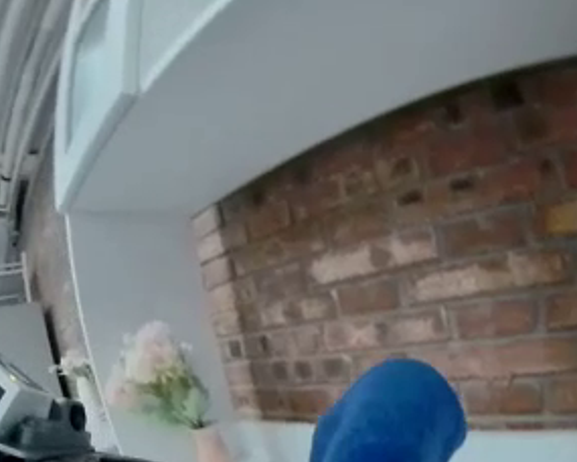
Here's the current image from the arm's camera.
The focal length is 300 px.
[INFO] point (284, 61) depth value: 29.9 cm
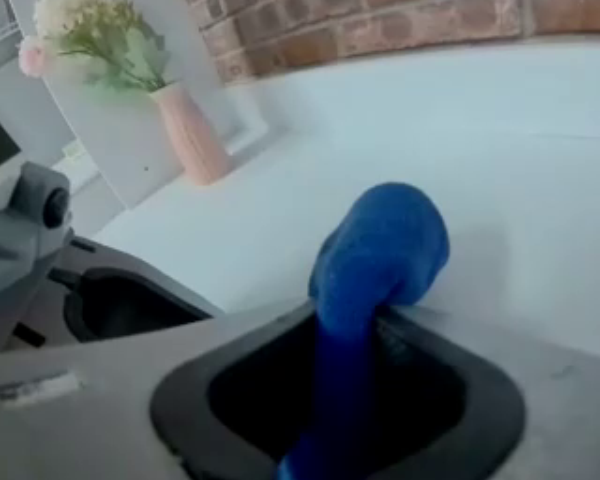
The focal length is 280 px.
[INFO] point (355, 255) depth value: 10.5 cm
